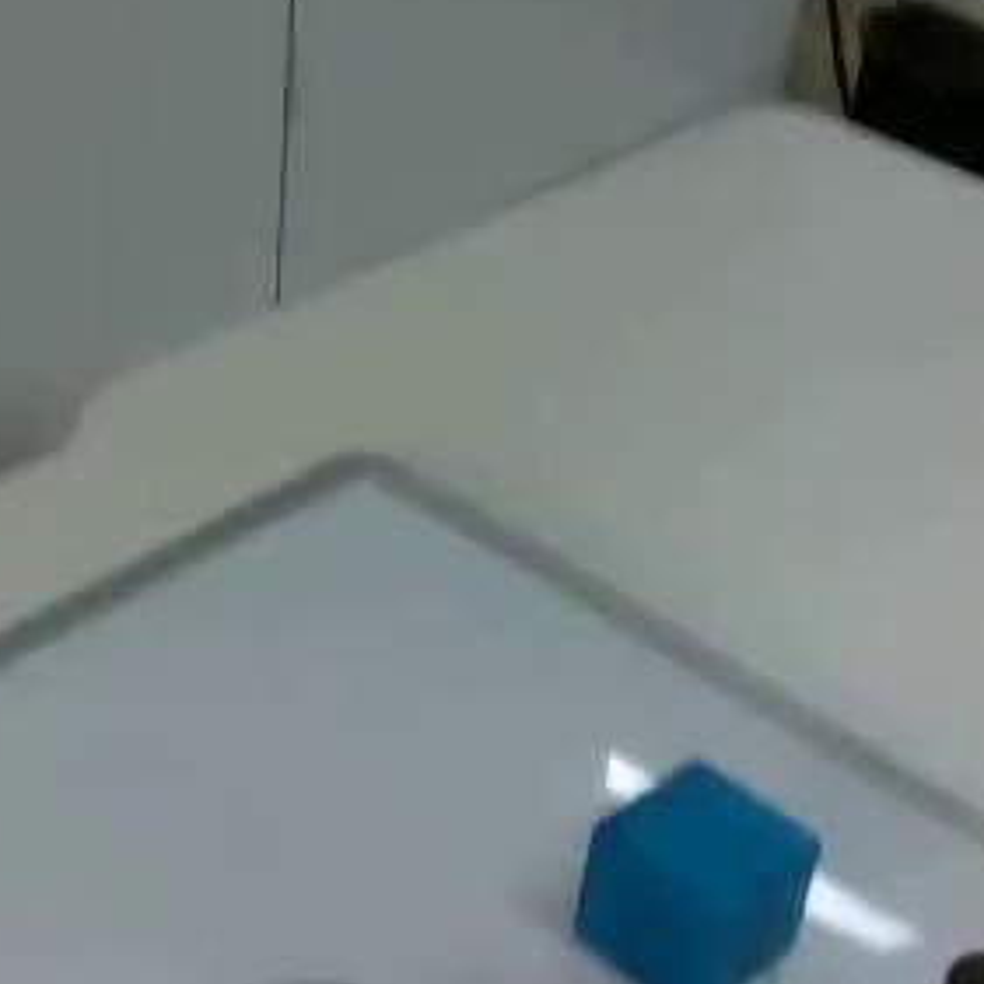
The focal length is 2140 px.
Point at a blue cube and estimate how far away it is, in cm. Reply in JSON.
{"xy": [695, 880], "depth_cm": 62.1}
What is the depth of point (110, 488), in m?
0.85
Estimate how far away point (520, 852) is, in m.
0.69
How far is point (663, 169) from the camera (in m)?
1.10
